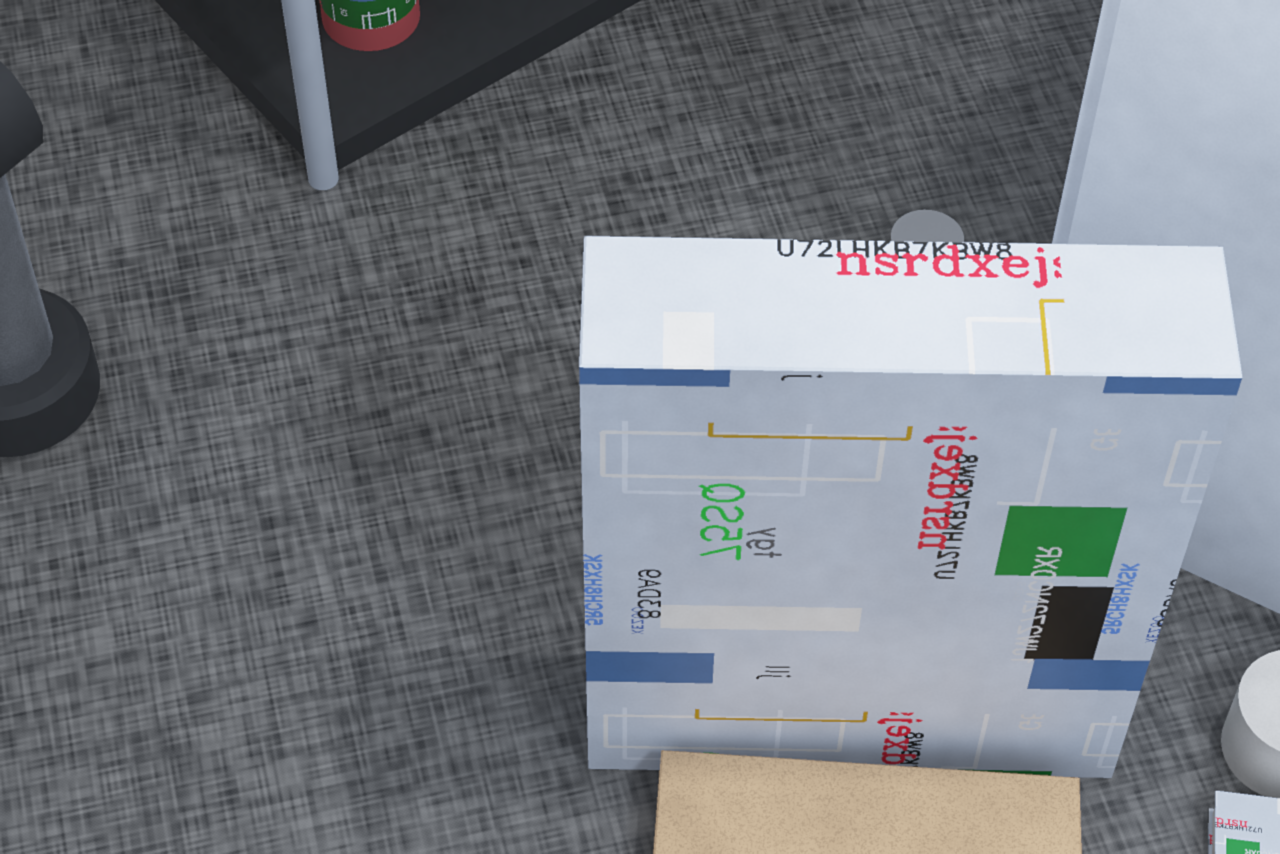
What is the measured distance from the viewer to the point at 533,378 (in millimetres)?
1154

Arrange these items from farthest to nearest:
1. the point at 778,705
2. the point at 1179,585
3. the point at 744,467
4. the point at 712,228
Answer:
the point at 712,228
the point at 1179,585
the point at 778,705
the point at 744,467

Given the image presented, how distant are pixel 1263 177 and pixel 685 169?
380 mm

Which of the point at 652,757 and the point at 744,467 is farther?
the point at 652,757

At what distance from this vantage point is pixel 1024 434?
0.846 m

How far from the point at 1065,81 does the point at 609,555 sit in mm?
468

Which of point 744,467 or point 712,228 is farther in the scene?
point 712,228

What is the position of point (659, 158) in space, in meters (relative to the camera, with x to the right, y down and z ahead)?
(0.009, -0.129, 1.231)

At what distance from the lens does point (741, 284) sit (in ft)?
2.753

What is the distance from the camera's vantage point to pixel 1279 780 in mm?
1021

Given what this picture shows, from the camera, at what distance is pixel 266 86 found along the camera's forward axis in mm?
1234

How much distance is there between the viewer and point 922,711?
996 millimetres

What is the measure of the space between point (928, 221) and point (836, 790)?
23.7 cm

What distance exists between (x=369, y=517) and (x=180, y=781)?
0.145 meters

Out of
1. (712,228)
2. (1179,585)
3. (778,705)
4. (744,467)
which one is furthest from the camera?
(712,228)

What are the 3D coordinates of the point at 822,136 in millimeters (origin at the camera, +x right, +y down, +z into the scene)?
(88, -140, 1240)

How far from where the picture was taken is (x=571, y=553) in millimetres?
1100

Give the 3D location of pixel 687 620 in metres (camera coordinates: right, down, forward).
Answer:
(0.017, 0.071, 0.944)

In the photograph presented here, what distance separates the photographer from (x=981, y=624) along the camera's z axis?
0.943m

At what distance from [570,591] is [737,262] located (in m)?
0.281

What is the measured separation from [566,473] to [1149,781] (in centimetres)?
28.1

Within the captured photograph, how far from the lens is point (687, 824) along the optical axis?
994mm
